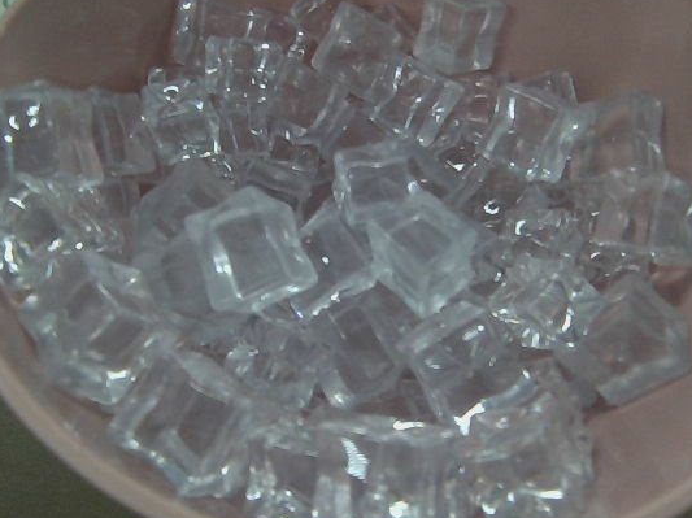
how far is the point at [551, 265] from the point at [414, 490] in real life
7.7 centimetres
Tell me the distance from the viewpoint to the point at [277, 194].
18.3 centimetres
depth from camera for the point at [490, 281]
16.8 centimetres
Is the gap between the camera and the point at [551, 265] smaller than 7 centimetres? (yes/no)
no
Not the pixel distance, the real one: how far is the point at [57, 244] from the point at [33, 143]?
2.9 centimetres
